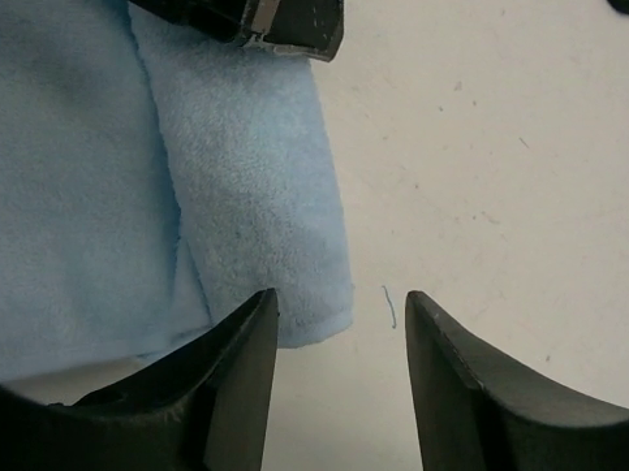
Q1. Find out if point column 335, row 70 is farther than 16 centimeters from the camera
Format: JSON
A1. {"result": true}

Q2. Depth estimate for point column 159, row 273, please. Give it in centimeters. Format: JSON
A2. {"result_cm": 20.0}

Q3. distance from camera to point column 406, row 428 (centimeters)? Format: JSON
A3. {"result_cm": 27.4}

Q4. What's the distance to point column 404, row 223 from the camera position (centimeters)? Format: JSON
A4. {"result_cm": 27.4}

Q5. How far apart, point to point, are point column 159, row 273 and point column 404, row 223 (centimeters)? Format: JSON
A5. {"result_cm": 13.3}

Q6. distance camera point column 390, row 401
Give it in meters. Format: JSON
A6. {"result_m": 0.269}

